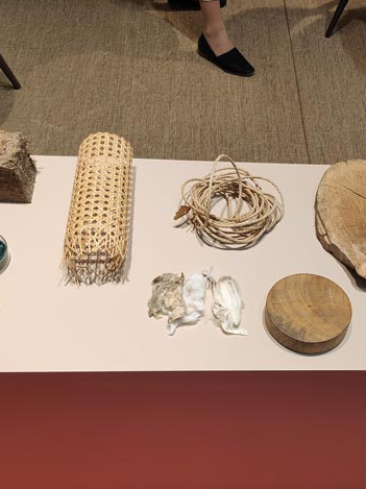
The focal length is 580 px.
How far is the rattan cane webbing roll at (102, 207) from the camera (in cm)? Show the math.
Edge pixels: (106, 132), (92, 284)
Real size ≈ 30.8 cm
Apparent size = sqrt((106 - 92)^2 + (284 - 132)^2) = 153 px
Depth = focal length * real size / apparent size = 580 * 30.8 / 153 = 116.8 cm
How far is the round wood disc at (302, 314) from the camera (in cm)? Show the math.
Edge pixels: (263, 314), (352, 314)
Real size ≈ 16.9 cm
Apparent size = 352 - 263 = 89 px
Depth = focal length * real size / apparent size = 580 * 16.9 / 89 = 110.1 cm
